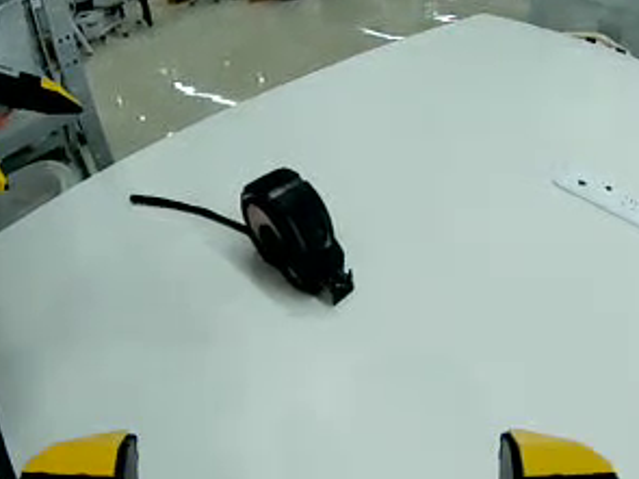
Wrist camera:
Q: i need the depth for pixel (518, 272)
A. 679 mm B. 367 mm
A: B
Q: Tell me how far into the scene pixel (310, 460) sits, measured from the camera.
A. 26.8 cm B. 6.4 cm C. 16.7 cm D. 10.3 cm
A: A
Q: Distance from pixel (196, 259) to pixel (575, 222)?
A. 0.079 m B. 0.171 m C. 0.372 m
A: C
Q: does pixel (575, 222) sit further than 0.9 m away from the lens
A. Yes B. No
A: B
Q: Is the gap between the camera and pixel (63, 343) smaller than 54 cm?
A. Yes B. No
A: A
